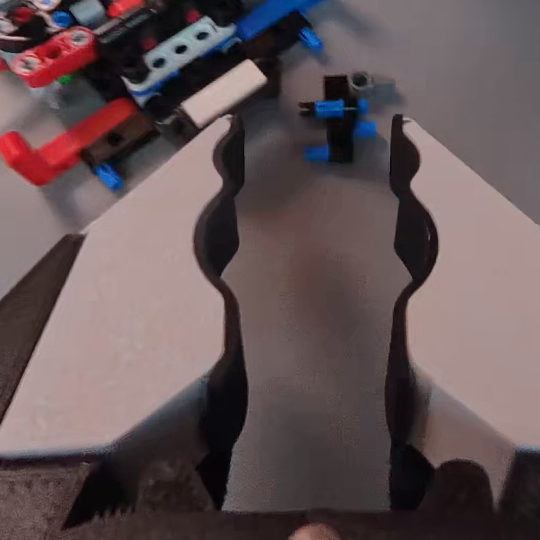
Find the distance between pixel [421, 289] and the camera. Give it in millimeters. 84 millimeters
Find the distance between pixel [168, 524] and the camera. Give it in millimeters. 58 millimeters
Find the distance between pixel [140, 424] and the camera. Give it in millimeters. 71 millimeters
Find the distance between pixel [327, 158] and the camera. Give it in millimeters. 176 millimeters
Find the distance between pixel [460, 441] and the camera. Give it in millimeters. 70 millimeters
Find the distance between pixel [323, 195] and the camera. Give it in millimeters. 179 millimeters
